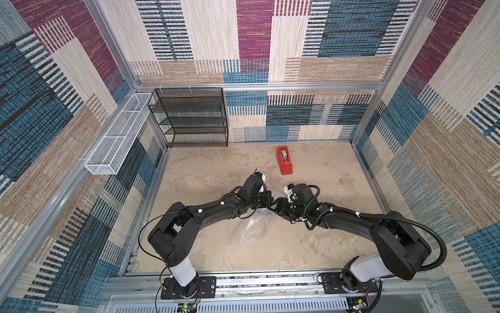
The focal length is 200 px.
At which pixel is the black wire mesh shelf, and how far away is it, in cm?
(189, 117), 112.1 cm
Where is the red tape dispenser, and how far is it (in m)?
(282, 153), 1.079 m
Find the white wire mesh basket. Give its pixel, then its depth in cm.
(109, 155), 72.2 cm
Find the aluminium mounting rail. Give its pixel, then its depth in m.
(303, 288), 0.753 m
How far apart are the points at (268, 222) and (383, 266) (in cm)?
43.4
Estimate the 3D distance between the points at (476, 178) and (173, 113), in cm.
125.9
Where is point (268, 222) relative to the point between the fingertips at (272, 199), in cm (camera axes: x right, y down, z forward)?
-2.3, 9.0, -4.0
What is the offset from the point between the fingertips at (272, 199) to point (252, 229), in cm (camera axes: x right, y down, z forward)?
-9.3, 13.6, -0.4
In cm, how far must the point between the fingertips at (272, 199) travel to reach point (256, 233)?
16.6
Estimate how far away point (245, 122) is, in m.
1.156
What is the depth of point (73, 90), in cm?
63.3
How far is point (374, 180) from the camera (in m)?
1.085
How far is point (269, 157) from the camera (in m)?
1.164
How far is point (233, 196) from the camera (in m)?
0.680
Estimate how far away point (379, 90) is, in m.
0.970
